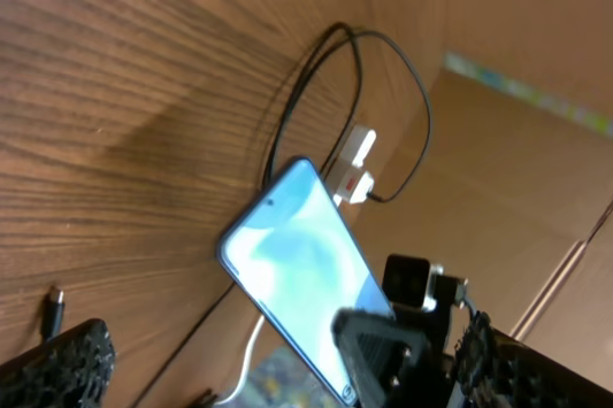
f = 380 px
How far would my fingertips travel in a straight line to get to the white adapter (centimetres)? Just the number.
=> 43.7
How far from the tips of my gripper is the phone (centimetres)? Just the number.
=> 10.1
